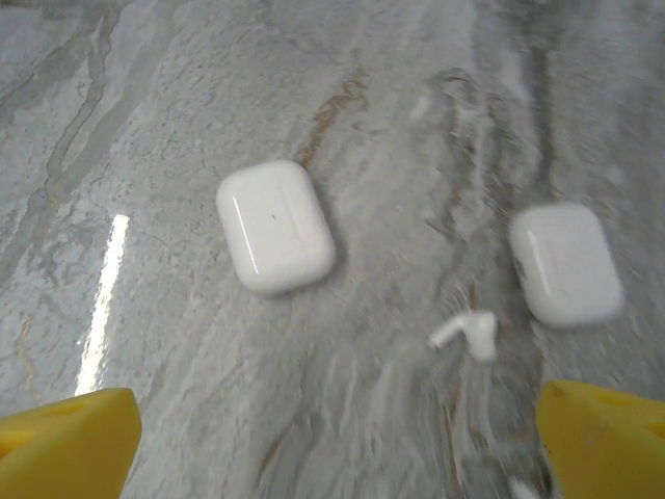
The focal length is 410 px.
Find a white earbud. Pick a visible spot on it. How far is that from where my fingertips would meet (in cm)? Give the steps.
Where the fingertips would meet: pixel (338, 403), depth ≈ 9.4 cm
White earbud: pixel (480, 331), depth ≈ 17.8 cm
Ahead = object depth - fingertip depth = 17.8 - 9.4 = 8.4 cm
Right of the fingertips ≈ 6.3 cm
Down from the fingertips ≈ 0.1 cm
Distance = √(ahead² + right² + down²) = √(8.4² + 6.3² + 0.1²) = 10.5 cm
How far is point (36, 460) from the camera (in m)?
0.064
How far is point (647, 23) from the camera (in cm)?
26.4
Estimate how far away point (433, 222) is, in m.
0.206
